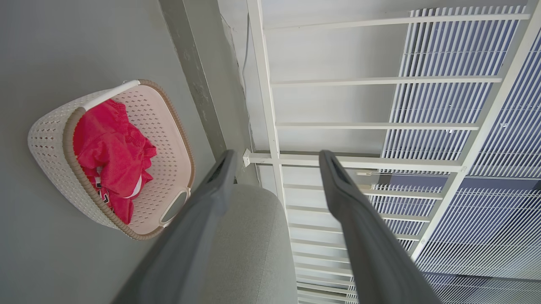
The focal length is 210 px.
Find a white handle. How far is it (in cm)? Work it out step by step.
Location: (115, 91)
Edge pixels: (83, 107), (138, 80)
Span in the image = sqrt((138 - 83)^2 + (107 - 80)^2) = 61 px
Real span: about 9.3 cm
Distance from the camera = focal length * real span / span in the image = 210 * 9.3 / 61 = 32.0 cm
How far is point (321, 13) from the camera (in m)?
0.797
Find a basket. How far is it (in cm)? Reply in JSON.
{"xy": [151, 111], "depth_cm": 43.2}
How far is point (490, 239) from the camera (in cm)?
112.7
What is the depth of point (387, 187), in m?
1.055
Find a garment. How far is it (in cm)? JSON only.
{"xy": [115, 151], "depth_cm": 35.6}
